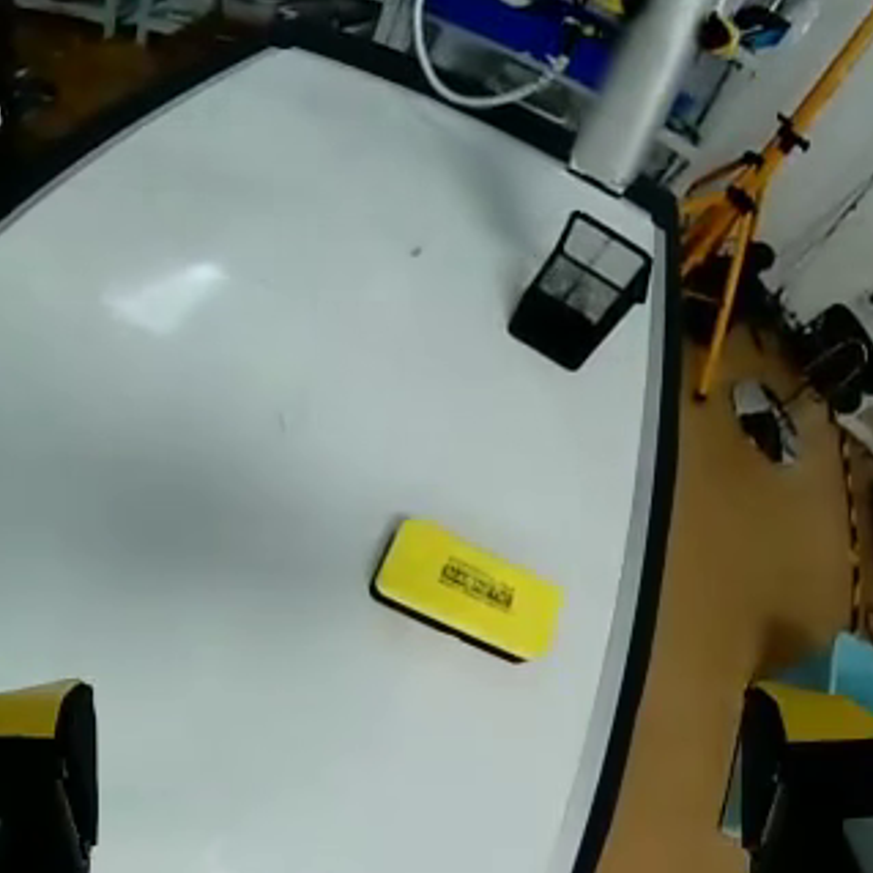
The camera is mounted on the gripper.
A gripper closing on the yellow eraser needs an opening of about 4.9 cm.
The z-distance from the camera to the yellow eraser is 32.2 cm.
